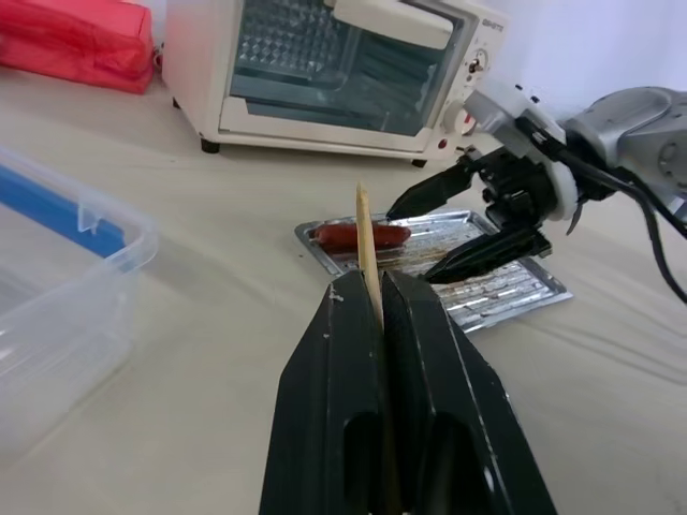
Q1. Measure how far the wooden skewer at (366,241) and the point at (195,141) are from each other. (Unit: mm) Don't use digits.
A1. three hundred eighty-seven millimetres

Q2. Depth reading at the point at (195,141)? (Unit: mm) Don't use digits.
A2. four hundred forty-seven millimetres

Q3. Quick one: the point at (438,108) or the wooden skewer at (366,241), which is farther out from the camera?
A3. the point at (438,108)

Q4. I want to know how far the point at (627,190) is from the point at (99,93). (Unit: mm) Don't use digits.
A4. five hundred thirty millimetres

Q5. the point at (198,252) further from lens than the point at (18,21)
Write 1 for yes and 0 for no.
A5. 0

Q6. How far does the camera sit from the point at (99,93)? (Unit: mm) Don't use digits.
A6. four hundred eighty-two millimetres

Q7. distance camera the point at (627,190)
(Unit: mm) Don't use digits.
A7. two hundred seventy-five millimetres

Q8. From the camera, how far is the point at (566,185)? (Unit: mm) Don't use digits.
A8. two hundred sixty-seven millimetres

